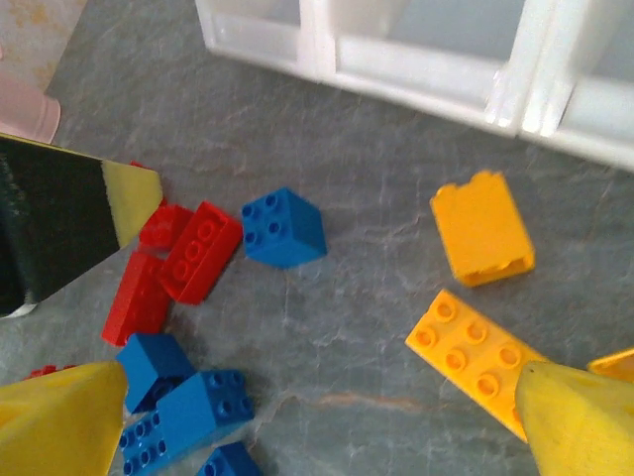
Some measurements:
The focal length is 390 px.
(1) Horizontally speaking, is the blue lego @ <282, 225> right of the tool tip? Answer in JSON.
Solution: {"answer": false}
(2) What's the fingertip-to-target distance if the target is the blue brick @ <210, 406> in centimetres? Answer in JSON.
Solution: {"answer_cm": 14}
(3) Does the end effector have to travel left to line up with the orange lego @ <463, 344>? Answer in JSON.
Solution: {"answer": false}
